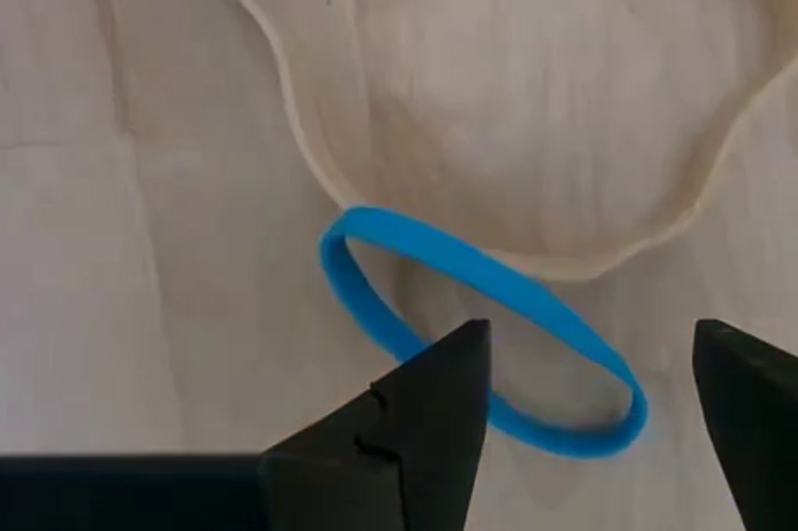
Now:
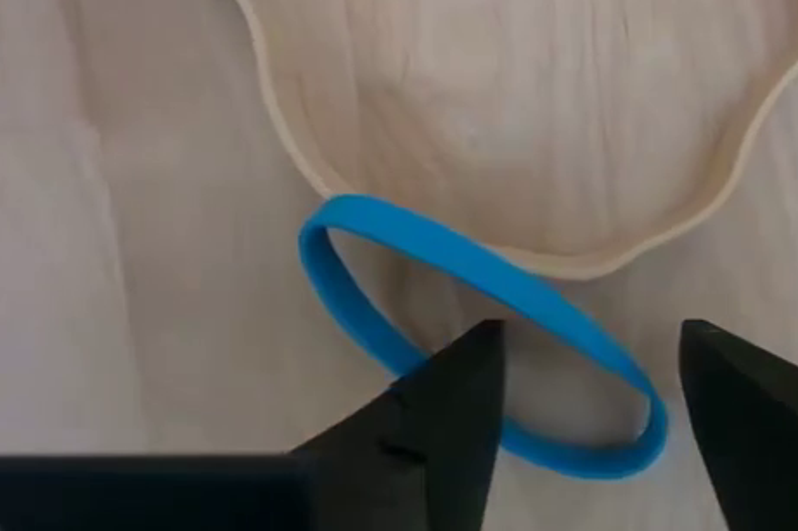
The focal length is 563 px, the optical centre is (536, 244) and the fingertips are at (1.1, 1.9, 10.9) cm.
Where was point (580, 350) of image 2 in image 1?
[569, 344]
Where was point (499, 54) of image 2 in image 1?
[497, 74]
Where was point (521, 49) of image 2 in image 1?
[517, 70]
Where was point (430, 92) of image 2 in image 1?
[434, 108]
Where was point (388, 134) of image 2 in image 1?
[397, 147]
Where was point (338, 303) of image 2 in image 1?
[354, 303]
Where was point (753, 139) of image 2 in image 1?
[727, 153]
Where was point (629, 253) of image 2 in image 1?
[616, 256]
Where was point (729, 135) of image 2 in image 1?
[705, 149]
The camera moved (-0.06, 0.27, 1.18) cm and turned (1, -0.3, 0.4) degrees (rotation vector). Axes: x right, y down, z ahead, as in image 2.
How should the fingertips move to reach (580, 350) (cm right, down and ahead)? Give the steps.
Same point in image 1: (569, 344)
Lens distortion: small
With the camera's turn undone = (569, 344) rotated by (-1, 0.3, -0.4) degrees = (573, 354)
Parallax in x = 573 - 580 = -7 px, too small to triangulate
Depth by eye: about 11.1 cm
Right of the camera = (x - centre x) * depth / focal length = (580 - 536) * 11.1 / 563 = 0.9 cm
Down from the camera = (y - centre y) * depth / focal length = (350 - 244) * 11.1 / 563 = 2.1 cm
Offset = (right, down, depth) - fingertips = (0.9, 2.1, 11.1) - (1.1, 1.9, 10.9) = (-0.2, 0.2, 0.2) cm
Would closing now pinch that exact spot? yes
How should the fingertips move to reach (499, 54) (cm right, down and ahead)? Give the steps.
Same point in image 1: (497, 74)
Lens distortion: small
With the camera's turn undone = (497, 74) rotated by (-1, 0.3, -0.4) degrees = (499, 85)
Parallax in y = 85 - 54 = 31 px
Pixels from centre = 85 - 244 = -159 px
Depth = (focal length * move down - pixels from centre * move ahead) / parallax = (563 * 0.27 - (-159) * 1.18) / 31 = (152.01 - (-187.62)) / 31 = 339.63 / 31 = 11.0 cm
Right of the camera = (x - centre x) * depth / focal length = (499 - 536) * 11.0 / 563 = -0.7 cm
Down from the camera = (y - centre y) * depth / focal length = (54 - 244) * 11.0 / 563 = -3.7 cm
Offset = (right, down, depth) - fingertips = (-0.7, -3.7, 11.0) - (1.1, 1.9, 10.9) = (-1.8, -5.6, 0.1) cm
Would closing now pinch that exact spot? no
